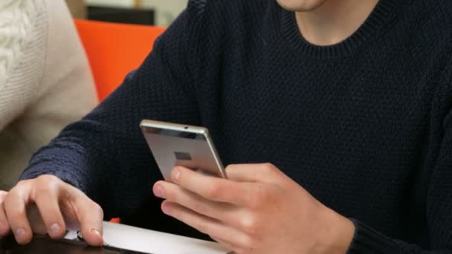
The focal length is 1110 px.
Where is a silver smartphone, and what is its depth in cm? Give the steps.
Pixel: (182, 148)
Opposite edges: (140, 126), (224, 167)
Size in the image = sqrt((224 - 140)^2 + (167 - 126)^2) = 93 px
Physical size ≈ 9.6 cm
Depth = focal length * physical size / size in the image = 1110 * 9.6 / 93 = 114.6 cm
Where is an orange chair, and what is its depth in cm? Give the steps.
Pixel: (114, 52)
Opposite edges: (111, 221), (119, 24)
Size in the image = sqrt((119 - 111)^2 + (221 - 24)^2) = 197 px
Physical size ≈ 32.4 cm
Depth = focal length * physical size / size in the image = 1110 * 32.4 / 197 = 182.6 cm
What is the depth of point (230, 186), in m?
1.10
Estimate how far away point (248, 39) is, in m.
1.48
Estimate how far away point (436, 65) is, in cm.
129.7
